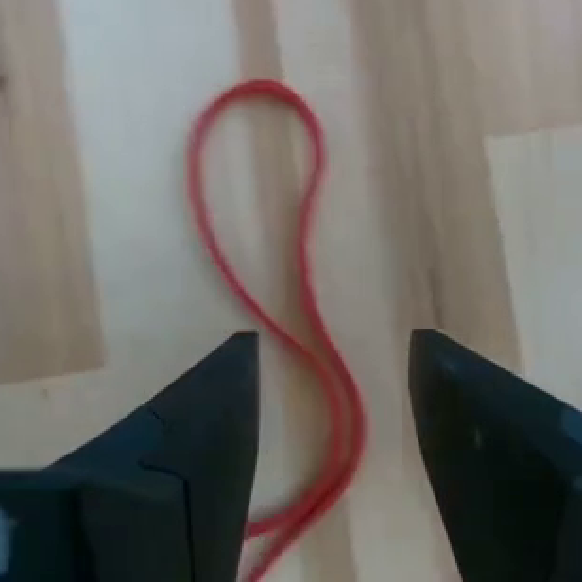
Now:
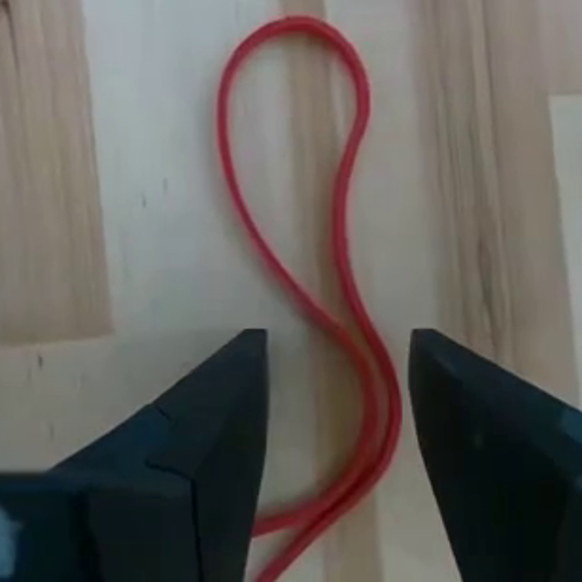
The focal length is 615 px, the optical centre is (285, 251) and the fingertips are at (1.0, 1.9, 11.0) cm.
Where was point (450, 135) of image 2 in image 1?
[398, 175]
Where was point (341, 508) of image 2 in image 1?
[314, 517]
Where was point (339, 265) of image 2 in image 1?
[303, 292]
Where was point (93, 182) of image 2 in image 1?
[83, 232]
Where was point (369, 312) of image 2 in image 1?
[331, 335]
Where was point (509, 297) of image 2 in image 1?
[456, 314]
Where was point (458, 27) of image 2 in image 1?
[402, 84]
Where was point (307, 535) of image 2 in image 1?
[285, 541]
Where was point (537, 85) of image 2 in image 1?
[475, 130]
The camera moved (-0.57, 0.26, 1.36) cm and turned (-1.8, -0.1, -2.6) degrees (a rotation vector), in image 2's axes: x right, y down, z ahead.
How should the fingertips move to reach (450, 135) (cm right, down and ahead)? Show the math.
In image 1: (398, 175)
Lens distortion: small
With the camera's turn undone = (398, 175) rotated by (1.8, 0.1, 2.6) degrees = (403, 161)
Parallax in x = 403 - 450 = -47 px
Pixels from centre = 403 - 285 = 118 px
Depth = (focal length * move right - pixels from centre * move ahead) / parallax = (615 * (-0.57) - 118 * 1.36) / (-47) = (-350.55 - 160.48) / (-47) = -511.03 / (-47) = 10.9 cm
Right of the camera = (x - centre x) * depth / focal length = (450 - 285) * 10.9 / 615 = 2.9 cm
Down from the camera = (y - centre y) * depth / focal length = (135 - 251) * 10.9 / 615 = -2.1 cm
From the fingertips = (right, down, depth) - fingertips = (2.9, -2.1, 10.9) - (1.0, 1.9, 11.0) = (1.9, -4.0, -0.1) cm
Between the fingers? no
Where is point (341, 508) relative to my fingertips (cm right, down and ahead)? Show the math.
In image 1: (314, 517)
Lens distortion: small
With the camera's turn undone = (314, 517) rotated by (1.8, 0.1, 2.6) degrees = (303, 495)
Parallax in x = 303 - 341 = -38 px
Pixels from centre = 303 - 285 = 18 px
Depth = (focal length * move right - pixels from centre * move ahead) / parallax = (615 * (-0.57) - 18 * 1.36) / (-38) = (-350.55 - 24.48) / (-38) = -375.03 / (-38) = 9.9 cm
Right of the camera = (x - centre x) * depth / focal length = (341 - 285) * 9.9 / 615 = 0.9 cm
Down from the camera = (y - centre y) * depth / focal length = (508 - 251) * 9.9 / 615 = 4.1 cm
From the fingertips = (right, down, depth) - fingertips = (0.9, 4.1, 9.9) - (1.0, 1.9, 11.0) = (-0.1, 2.2, -1.1) cm
Between the fingers? maybe
